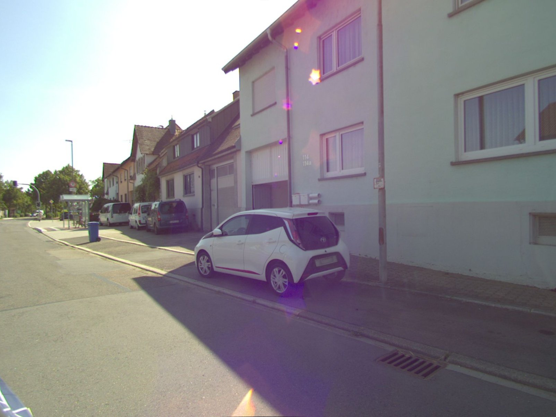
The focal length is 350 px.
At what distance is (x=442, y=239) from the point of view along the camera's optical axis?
716 cm

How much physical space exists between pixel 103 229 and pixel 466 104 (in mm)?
19179

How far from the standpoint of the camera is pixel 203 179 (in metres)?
18.8

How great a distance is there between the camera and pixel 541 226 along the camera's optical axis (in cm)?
586

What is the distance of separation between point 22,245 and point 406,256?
14.1m

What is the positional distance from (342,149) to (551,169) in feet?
16.4

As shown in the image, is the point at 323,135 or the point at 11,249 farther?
the point at 11,249

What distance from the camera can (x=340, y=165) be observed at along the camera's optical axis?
9891 mm

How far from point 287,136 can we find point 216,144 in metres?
5.28

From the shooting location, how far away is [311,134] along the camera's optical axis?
1076 centimetres

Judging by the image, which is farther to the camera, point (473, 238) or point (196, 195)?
point (196, 195)

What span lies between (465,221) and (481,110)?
2.19 m

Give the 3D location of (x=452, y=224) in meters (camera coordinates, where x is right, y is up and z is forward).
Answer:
(3.45, -0.30, 7.01)

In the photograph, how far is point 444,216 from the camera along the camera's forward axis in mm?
7133

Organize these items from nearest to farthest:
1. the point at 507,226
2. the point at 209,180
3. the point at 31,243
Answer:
1. the point at 507,226
2. the point at 31,243
3. the point at 209,180

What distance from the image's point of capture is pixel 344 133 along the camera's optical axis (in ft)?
32.7

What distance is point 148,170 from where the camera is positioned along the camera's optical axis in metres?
28.0

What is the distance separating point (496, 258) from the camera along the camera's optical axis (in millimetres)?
6357

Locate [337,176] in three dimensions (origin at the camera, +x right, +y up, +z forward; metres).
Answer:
(1.68, 0.87, 9.83)

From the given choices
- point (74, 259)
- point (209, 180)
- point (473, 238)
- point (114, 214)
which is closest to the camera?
point (473, 238)

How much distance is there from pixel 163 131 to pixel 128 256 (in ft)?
87.3

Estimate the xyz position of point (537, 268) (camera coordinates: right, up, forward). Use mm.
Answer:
(4220, -948, 5806)

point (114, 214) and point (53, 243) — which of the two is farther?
point (114, 214)
